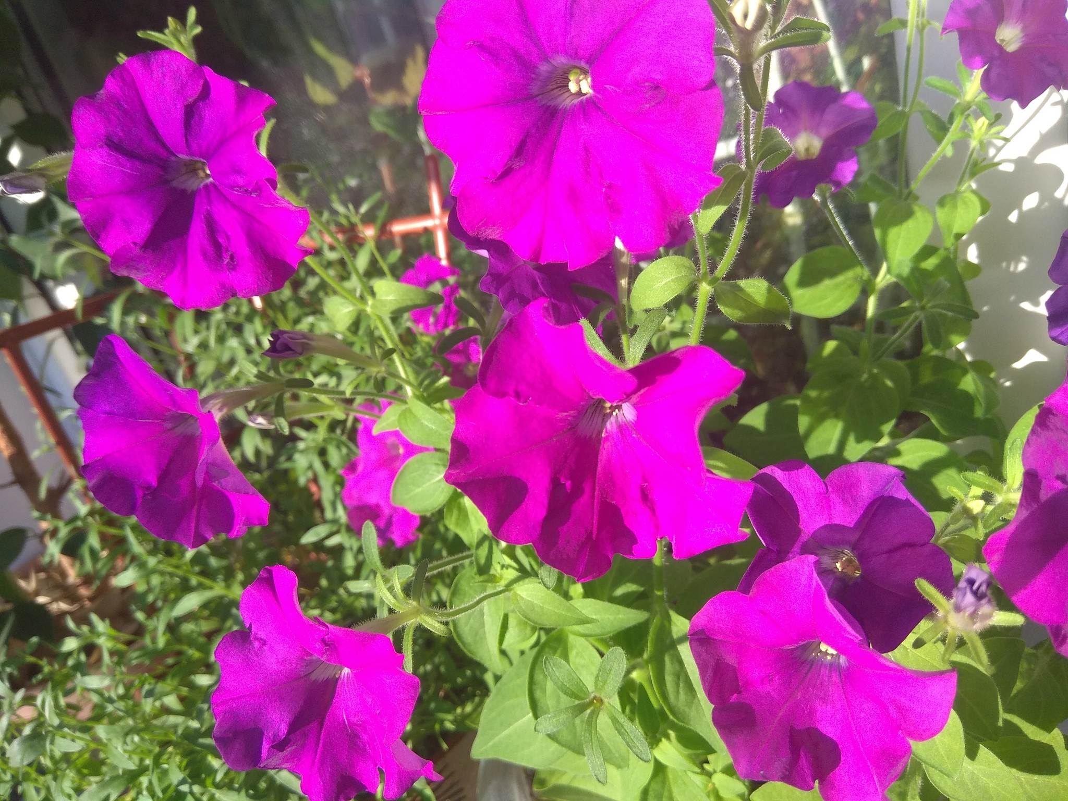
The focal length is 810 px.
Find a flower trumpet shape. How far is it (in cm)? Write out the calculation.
Pixel: (593, 449)
Endpoints: (458, 399), (744, 504)
Span in the image = sqrt((744 - 458)**2 + (504 - 399)**2) = 305 px
Actual span ~ 7.5 cm
Distance = focal length * actual span / span in the image = 810 * 7.5 / 305 = 19.9 cm
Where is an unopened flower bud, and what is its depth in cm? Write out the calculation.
Pixel: (972, 602)
Endpoints: (968, 630), (976, 565)
Span in the image = sqrt((976 - 968)**2 + (630 - 565)**2) = 65 px
Actual span ~ 1.6 cm
Distance = focal length * actual span / span in the image = 810 * 1.6 / 65 = 19.9 cm
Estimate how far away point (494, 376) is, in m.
0.189
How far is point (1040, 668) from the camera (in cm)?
28.1
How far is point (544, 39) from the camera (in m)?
0.195
